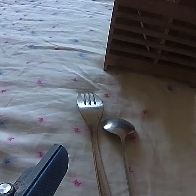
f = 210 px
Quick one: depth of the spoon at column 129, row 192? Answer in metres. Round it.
0.17 m
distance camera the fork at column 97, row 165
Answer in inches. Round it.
7 in
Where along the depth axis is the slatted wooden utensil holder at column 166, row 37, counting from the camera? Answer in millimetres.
243 mm
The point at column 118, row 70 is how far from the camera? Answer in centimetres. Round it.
29 cm
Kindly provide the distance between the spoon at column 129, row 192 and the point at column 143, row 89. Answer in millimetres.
141 mm
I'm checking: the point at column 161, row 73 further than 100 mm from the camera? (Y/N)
Y
